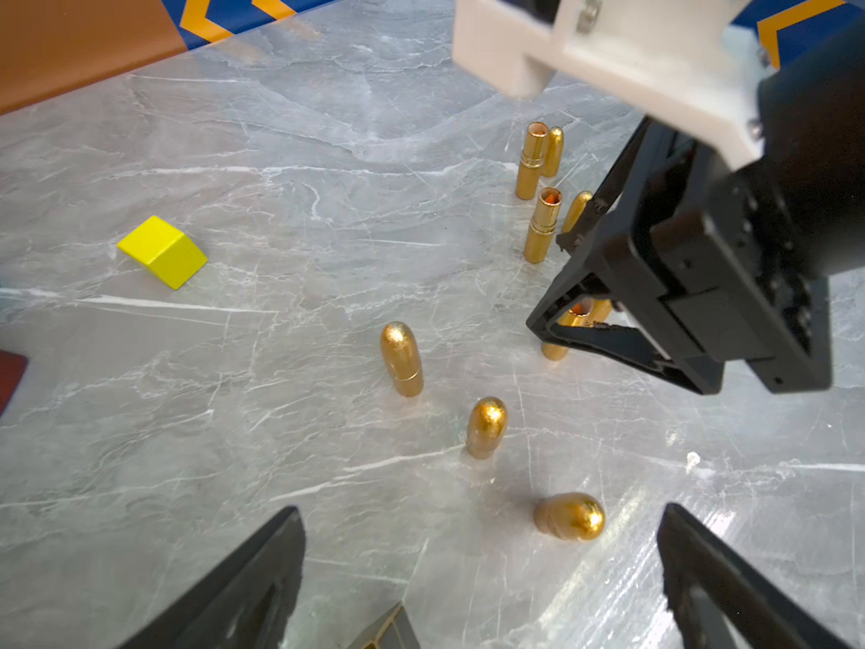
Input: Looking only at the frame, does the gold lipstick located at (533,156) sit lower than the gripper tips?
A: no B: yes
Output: A
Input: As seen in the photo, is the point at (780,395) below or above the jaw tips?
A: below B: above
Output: B
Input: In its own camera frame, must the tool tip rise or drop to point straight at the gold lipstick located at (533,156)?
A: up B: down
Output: A
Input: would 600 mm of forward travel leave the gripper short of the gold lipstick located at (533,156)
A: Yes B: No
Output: B
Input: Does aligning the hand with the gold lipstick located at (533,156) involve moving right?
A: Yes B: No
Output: A
